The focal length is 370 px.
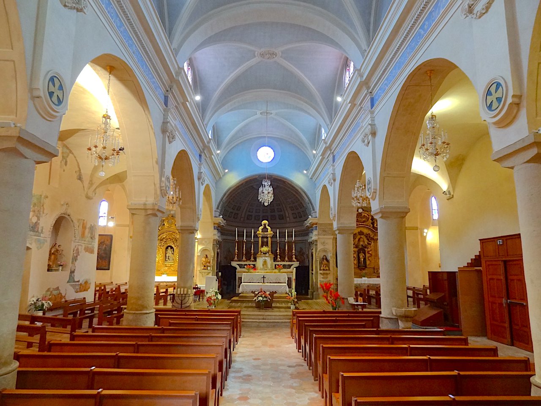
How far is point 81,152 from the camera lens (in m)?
14.9

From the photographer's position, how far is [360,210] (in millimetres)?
23516

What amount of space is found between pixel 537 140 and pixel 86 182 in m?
15.8

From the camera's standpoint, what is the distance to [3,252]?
165 inches

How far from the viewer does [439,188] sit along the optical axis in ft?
54.9

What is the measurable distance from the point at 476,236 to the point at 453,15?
9742mm

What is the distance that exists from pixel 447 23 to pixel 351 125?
6610mm

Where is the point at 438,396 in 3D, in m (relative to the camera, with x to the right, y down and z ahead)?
(1.86, 2.14, 4.07)

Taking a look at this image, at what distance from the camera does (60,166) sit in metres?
13.9

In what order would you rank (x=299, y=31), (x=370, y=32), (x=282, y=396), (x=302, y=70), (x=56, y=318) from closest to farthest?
(x=282, y=396), (x=56, y=318), (x=370, y=32), (x=299, y=31), (x=302, y=70)

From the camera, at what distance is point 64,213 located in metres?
14.1

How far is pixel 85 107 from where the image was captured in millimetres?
11484

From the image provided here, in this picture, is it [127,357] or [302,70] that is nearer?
[127,357]

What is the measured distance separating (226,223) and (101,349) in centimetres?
2063

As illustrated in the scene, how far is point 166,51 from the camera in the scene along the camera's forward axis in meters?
9.76

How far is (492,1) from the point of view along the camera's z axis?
518cm

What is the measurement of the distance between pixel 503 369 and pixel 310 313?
6.19 metres

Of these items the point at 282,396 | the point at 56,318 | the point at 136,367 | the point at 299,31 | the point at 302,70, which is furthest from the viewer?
the point at 302,70

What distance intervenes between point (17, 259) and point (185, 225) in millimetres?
11418

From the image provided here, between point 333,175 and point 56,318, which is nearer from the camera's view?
point 56,318

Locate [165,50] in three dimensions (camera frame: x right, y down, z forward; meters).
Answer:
(-2.77, -4.00, 9.66)

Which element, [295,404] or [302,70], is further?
[302,70]

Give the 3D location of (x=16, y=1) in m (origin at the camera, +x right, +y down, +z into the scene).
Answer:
(-3.01, -2.38, 4.34)
